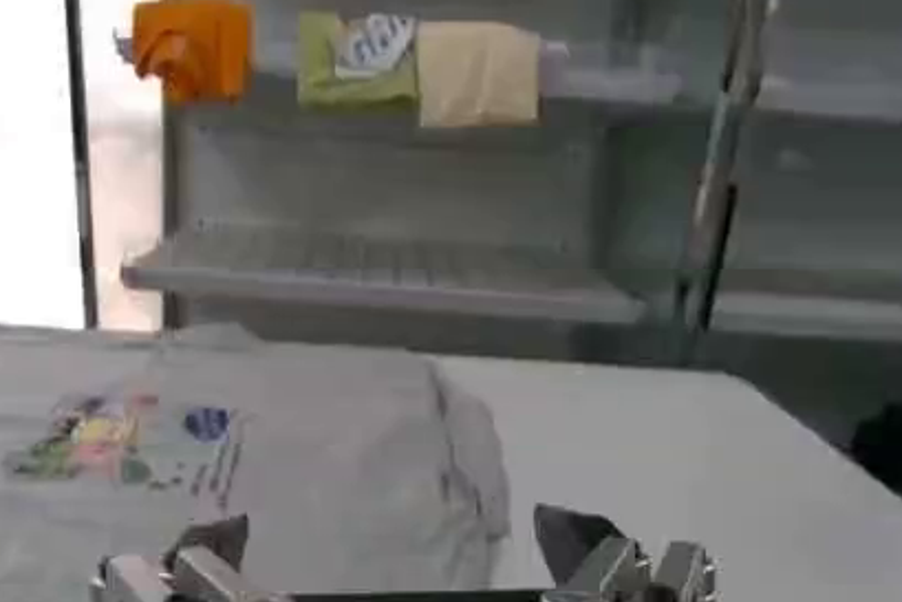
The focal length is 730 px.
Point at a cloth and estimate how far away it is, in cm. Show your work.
Pixel: (475, 58)
Edges: (420, 74), (539, 74)
Apparent size = 539 - 420 = 119 px
Physical size ≈ 18.7 cm
Distance = focal length * physical size / apparent size = 730 * 18.7 / 119 = 114.7 cm
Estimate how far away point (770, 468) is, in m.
0.543
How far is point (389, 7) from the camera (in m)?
1.480
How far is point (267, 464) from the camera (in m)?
0.495
